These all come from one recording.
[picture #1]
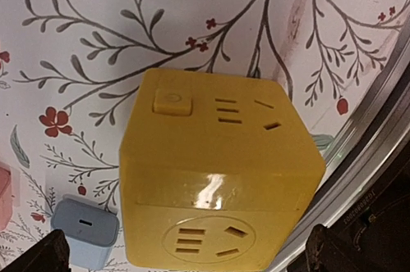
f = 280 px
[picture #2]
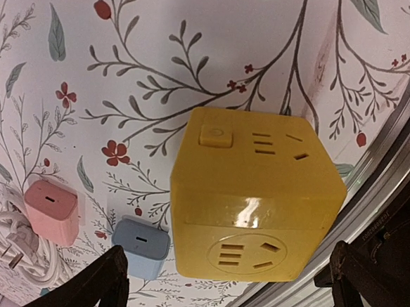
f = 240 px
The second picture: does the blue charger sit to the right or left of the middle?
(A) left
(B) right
A
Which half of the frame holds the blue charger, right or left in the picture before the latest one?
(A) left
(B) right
A
